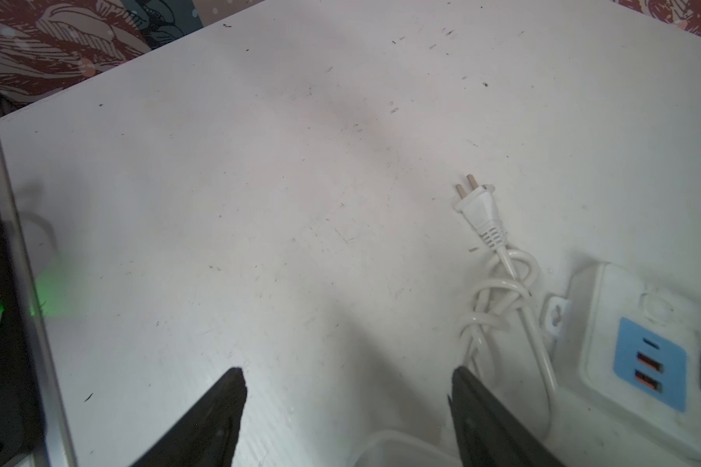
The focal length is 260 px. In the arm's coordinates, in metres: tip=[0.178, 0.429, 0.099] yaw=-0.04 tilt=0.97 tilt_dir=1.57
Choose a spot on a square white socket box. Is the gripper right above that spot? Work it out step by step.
Square white socket box: at (610, 297)
Going straight down, the gripper lands at: (352, 380)
Gap right in the image ≈ 0.159 m
Gap up in the image ≈ 0.039 m
Image right, in the arm's axes = (cos(yaw), sin(yaw)) = (cos(-0.04), sin(-0.04)) = (0.999, -0.040)
Image up, in the arm's axes = (-sin(yaw), cos(yaw)) = (0.040, 0.999)
Move = gap right × image right + gap up × image up = 0.159 × (0.999, -0.040) + 0.039 × (0.040, 0.999) = (0.160, 0.033) m
Goal = tip + move = (0.178, 0.429) + (0.160, 0.033) = (0.338, 0.462) m
Length of the move = √(0.160² + 0.033²) = 0.163 m
Lined up (within 0.02 m)? 0.163 ≥ 0.02, so no
